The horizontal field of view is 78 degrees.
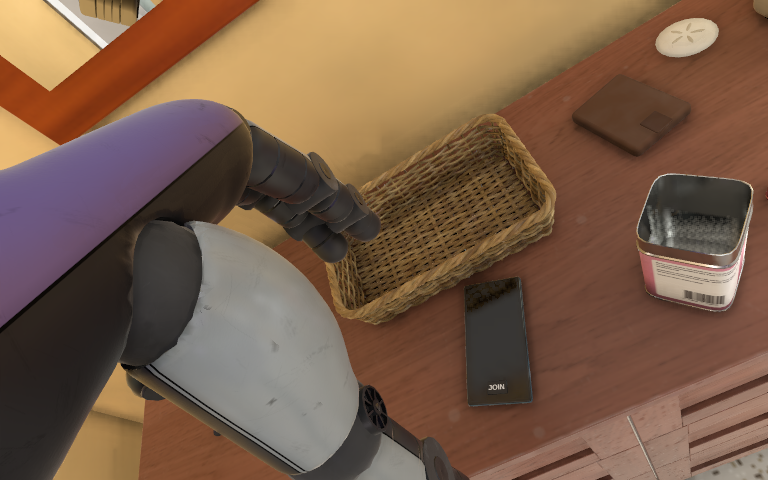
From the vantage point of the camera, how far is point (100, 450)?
3.550 ft

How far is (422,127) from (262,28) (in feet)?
0.918

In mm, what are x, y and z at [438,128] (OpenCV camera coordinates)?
(87, -177, 760)

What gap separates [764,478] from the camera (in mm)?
971

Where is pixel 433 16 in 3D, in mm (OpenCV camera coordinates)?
(65, -292, 624)

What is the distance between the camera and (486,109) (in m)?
0.756

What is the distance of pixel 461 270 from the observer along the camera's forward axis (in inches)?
22.26

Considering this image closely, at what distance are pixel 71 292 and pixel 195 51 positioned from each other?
0.571 metres

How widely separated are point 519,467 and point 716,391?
245 mm

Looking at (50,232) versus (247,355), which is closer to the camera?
(50,232)

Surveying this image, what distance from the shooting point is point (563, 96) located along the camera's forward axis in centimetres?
67.7

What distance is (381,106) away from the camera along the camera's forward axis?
705 mm

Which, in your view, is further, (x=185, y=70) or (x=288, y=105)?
(x=288, y=105)

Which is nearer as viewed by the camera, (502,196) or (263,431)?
(263,431)

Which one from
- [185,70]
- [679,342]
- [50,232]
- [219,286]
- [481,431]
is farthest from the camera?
[185,70]

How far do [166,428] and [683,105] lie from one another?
829mm

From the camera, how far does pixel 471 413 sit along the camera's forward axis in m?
0.516

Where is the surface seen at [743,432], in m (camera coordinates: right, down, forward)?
(0.562, 0.301, 0.748)

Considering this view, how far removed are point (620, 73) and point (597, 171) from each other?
6.42 inches

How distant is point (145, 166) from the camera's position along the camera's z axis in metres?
0.131

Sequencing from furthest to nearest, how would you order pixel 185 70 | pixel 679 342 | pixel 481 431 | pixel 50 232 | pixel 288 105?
pixel 288 105, pixel 185 70, pixel 481 431, pixel 679 342, pixel 50 232

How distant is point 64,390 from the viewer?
89 millimetres

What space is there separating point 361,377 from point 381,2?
470 millimetres
